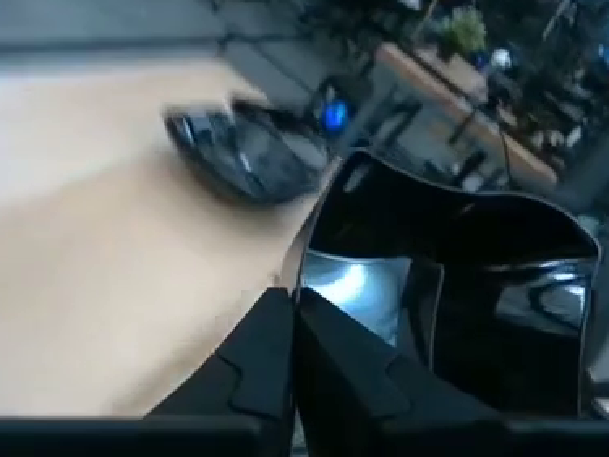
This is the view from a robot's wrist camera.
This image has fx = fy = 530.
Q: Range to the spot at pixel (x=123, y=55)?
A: 2.49 meters.
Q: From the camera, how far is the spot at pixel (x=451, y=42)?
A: 2.30 meters.
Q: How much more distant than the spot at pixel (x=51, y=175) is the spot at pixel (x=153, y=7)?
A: 2.91 meters.
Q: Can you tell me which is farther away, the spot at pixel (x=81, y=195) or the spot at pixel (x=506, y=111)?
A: The spot at pixel (x=506, y=111).
